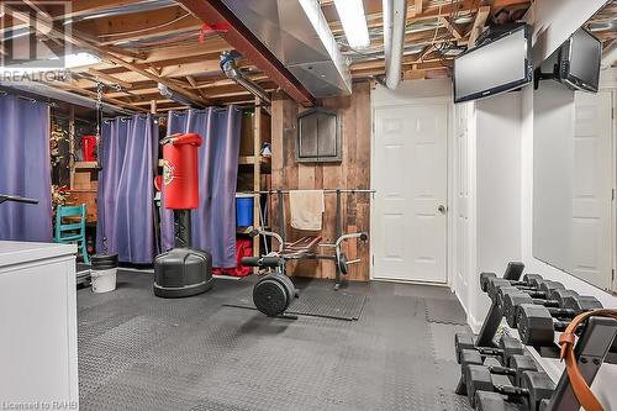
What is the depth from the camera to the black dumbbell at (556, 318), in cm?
118.9
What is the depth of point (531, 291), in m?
1.61
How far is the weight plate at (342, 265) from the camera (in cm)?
362.1
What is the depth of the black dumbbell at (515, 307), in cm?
137.0
